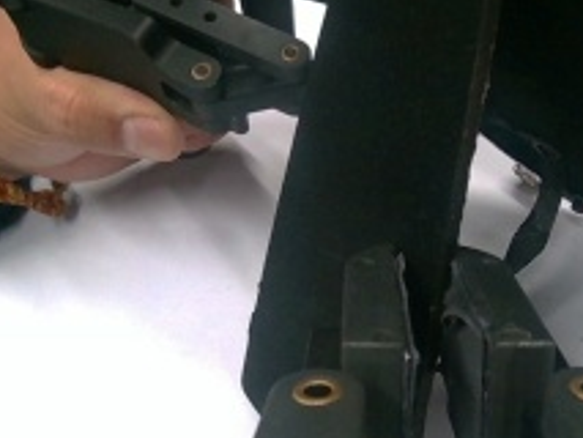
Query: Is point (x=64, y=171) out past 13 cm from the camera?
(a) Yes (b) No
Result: a
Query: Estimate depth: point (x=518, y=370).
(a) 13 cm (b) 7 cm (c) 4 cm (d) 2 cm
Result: b
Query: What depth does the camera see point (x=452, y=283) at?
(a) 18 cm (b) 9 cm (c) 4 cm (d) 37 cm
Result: b
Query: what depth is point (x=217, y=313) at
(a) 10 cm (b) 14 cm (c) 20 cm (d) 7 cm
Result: c
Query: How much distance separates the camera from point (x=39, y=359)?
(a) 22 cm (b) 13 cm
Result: a
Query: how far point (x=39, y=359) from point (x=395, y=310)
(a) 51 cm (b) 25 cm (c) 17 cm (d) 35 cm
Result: c
